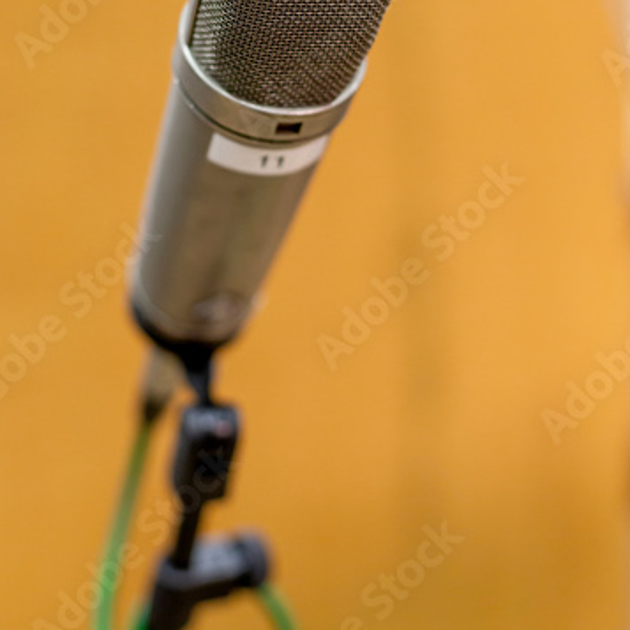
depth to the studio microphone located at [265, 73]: 35.3 centimeters
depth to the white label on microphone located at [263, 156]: 37.1 centimeters
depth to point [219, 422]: 43.6 centimeters
